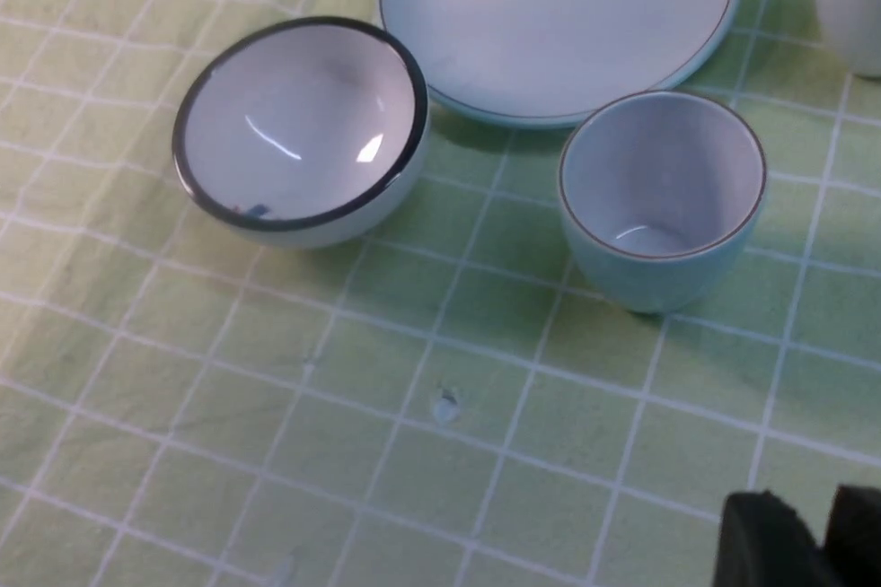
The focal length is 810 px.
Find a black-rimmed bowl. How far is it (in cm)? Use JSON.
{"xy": [299, 135], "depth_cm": 38.4}
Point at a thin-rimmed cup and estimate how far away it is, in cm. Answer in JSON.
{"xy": [664, 198], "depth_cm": 34.9}
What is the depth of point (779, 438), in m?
0.323
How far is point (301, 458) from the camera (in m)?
0.347
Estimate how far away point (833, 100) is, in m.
0.381
